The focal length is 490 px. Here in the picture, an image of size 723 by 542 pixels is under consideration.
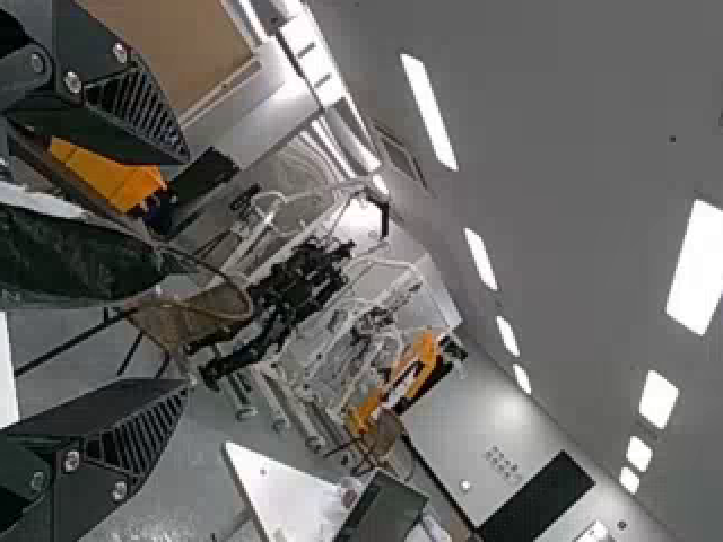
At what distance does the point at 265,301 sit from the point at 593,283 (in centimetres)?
261.5

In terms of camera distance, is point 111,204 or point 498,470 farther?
point 498,470

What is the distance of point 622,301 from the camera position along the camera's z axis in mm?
3780

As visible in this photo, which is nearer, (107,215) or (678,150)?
(107,215)

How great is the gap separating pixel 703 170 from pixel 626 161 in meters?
0.429

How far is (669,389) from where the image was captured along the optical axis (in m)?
4.145

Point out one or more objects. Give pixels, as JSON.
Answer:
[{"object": "packet", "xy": [50, 258]}]

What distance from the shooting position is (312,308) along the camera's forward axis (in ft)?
11.308

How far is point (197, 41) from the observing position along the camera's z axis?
3.522 m

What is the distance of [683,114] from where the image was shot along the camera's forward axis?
6.944ft

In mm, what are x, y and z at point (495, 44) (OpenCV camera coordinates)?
(784, -1328, 2853)

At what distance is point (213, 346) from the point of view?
3622 mm

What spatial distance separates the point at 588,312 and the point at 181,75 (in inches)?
155.61

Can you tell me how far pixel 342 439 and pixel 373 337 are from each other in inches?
56.95

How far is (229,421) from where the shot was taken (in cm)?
317.5

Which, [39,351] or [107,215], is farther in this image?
[39,351]

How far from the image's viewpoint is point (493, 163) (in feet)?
12.983

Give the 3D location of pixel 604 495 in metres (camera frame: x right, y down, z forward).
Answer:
(3.765, 3.493, 7.599)
